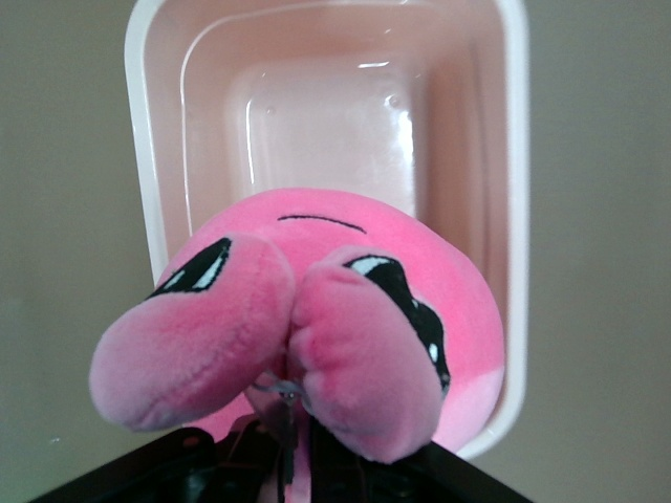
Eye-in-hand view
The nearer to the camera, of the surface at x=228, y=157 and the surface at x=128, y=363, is the surface at x=128, y=363.
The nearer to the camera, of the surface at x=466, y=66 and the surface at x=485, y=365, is the surface at x=485, y=365.
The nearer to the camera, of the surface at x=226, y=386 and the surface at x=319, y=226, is the surface at x=226, y=386.
